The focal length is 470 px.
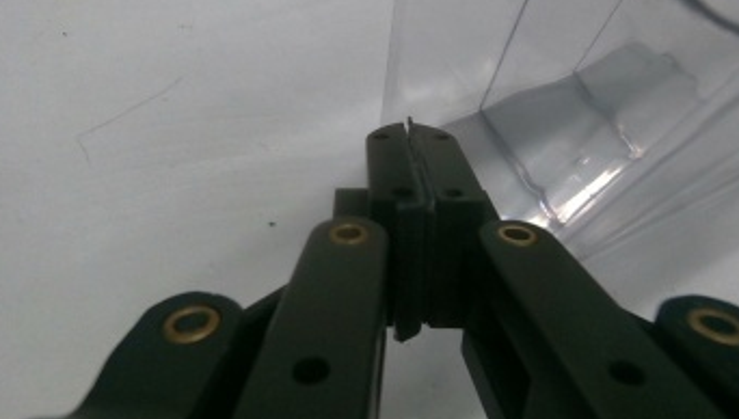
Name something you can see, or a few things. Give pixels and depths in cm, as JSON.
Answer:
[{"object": "container", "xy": [586, 91], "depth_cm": 17.6}]

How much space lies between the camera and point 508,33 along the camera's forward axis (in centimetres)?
18.5

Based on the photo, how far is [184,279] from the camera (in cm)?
12.9

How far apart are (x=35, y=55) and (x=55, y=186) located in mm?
54

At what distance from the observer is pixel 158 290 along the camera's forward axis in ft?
0.417

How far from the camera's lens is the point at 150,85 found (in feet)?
0.516

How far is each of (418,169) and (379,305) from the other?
0.140ft

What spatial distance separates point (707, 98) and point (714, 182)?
0.139 ft

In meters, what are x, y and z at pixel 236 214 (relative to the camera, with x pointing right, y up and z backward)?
(-0.039, -0.002, -0.139)

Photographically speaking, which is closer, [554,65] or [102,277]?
[102,277]

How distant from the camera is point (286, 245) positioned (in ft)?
0.444

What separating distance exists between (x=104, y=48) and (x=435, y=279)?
0.476 feet

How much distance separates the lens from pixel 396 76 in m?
0.171

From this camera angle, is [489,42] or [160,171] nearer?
[160,171]

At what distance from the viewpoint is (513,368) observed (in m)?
0.074

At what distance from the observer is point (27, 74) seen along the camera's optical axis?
155 mm

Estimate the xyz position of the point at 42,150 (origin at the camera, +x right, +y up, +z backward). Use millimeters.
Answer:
(-100, 18, -143)

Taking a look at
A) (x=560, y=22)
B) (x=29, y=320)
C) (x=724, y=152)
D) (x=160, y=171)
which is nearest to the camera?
(x=29, y=320)
